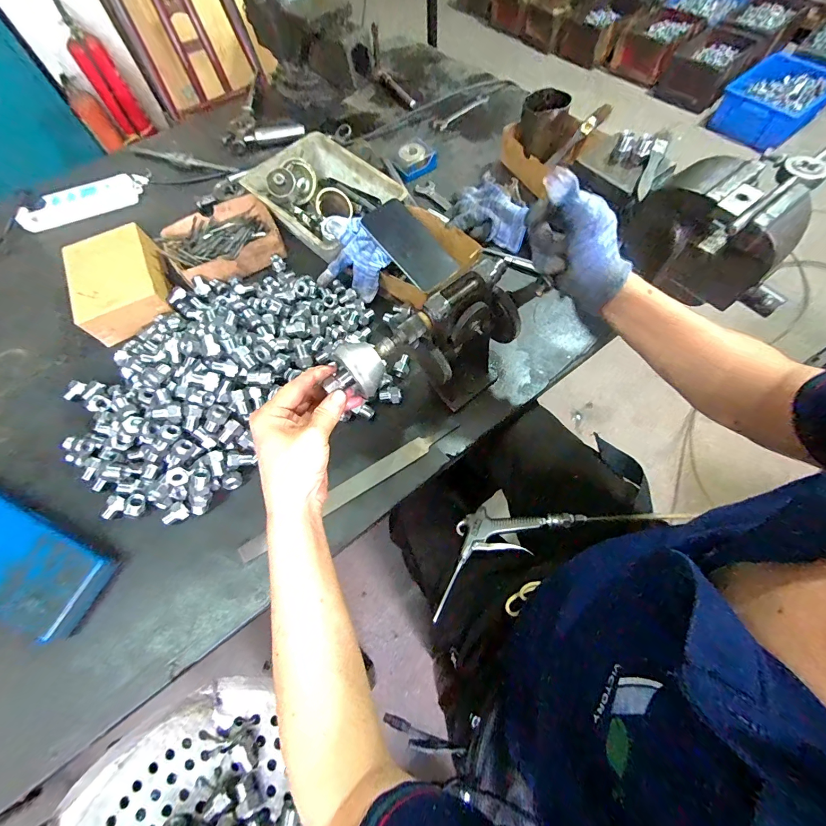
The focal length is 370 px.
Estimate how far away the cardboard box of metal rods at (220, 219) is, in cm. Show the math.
Edges: (172, 266), (276, 224)
Physical size ≈ 18.8 cm
Size in pixels = √((276 − 172)² + (266 − 224)²) = 112 px
Depth = focal length × physical size / size in pixels = 370 × 18.8 / 112 = 62.1 cm
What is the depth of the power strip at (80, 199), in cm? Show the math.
Edges: (15, 221), (148, 182)
Physical size ≈ 26.2 cm
Size in pixels = √((148 − 15)² + (221 − 182)²) = 139 px
Depth = focal length × physical size / size in pixels = 370 × 26.2 / 139 = 69.7 cm
